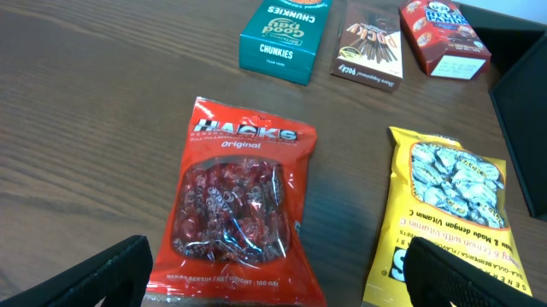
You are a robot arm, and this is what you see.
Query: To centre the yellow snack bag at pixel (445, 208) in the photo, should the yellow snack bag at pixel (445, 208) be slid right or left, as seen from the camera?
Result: left
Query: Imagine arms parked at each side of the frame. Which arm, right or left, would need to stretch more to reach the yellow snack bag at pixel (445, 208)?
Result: left
